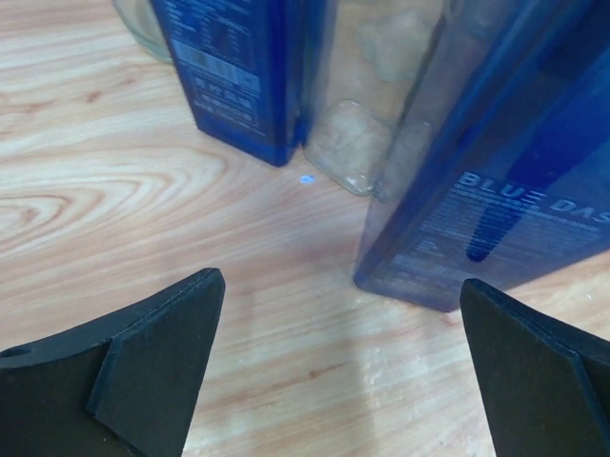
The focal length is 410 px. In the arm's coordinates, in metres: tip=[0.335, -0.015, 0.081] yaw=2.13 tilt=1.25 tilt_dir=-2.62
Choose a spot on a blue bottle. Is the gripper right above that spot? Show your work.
Blue bottle: pixel (579, 152)
Spot straight below the gripper: (330, 318)
Error right in the image ≈ 0.045 m
Error up in the image ≈ 0.011 m
Image right, in the arm's axes = (cos(yaw), sin(yaw)) = (cos(2.13), sin(2.13)) = (-0.531, 0.848)
Image up, in the arm's axes = (-sin(yaw), cos(yaw)) = (-0.848, -0.531)
Move = error right · image right + error up · image up = 0.045 · (-0.531, 0.848) + 0.011 · (-0.848, -0.531) = (-0.033, 0.032) m
Target = tip + move = (0.335, -0.015) + (-0.033, 0.032) = (0.302, 0.017) m
Distance to move = √((-0.033)² + 0.032²) = 0.046 m
Lined up (within 0.02 m)? 0.046 ≥ 0.02, so no
